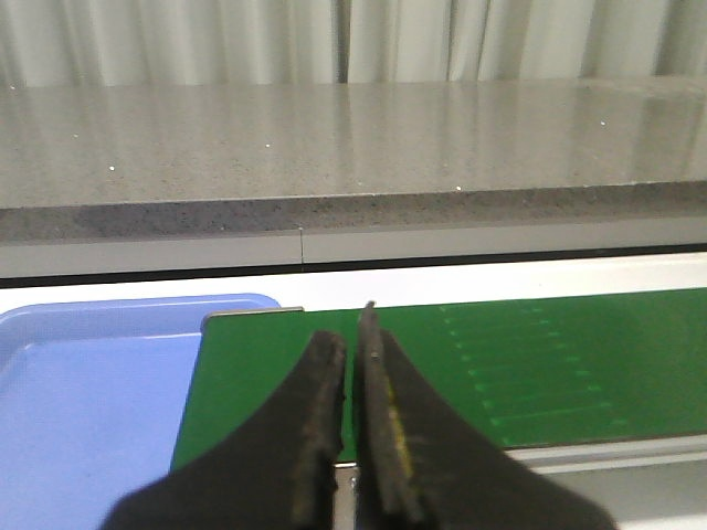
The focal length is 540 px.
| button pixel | Not in this picture. |
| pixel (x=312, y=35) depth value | 1058 millimeters. |
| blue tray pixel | (x=90, y=399) |
